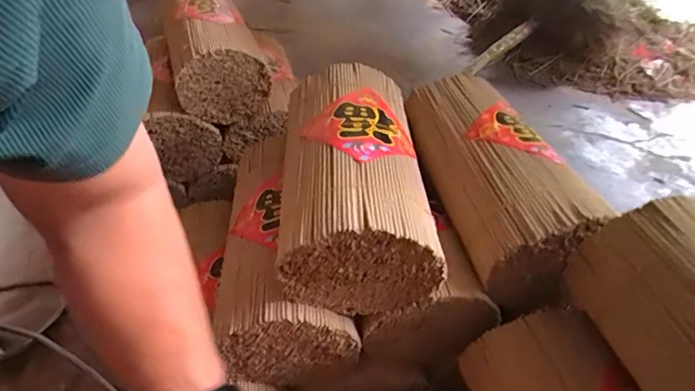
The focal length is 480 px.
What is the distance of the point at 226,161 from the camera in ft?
2.580

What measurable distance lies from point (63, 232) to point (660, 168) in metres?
1.172

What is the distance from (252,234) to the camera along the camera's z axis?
54.6 cm

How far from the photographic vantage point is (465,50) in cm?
145.7

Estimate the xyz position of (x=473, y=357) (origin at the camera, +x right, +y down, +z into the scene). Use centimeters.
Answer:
(12.2, 15.7, 46.9)

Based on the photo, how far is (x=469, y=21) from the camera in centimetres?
168.6

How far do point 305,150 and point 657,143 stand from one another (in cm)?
109.4

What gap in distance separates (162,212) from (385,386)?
34.1 cm

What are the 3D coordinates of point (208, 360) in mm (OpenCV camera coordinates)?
(-92, 109, 320)

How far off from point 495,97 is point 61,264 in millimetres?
548

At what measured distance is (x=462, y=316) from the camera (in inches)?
19.29

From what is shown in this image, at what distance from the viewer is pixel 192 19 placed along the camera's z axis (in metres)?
0.751

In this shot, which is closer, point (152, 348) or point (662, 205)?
point (152, 348)

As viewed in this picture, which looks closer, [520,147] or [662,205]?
[662,205]

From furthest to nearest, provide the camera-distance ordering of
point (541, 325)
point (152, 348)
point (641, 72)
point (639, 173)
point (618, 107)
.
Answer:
point (641, 72) → point (618, 107) → point (639, 173) → point (541, 325) → point (152, 348)

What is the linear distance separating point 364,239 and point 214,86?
0.412 m

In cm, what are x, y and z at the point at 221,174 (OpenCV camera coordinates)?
(-21.0, -3.5, 80.6)

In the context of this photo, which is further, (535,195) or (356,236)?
(535,195)

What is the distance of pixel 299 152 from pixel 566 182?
0.280 meters

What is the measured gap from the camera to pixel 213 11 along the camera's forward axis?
789mm

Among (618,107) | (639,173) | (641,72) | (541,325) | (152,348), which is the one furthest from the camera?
(641,72)

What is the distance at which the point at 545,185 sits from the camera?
1.642 ft

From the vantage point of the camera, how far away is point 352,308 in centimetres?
46.8
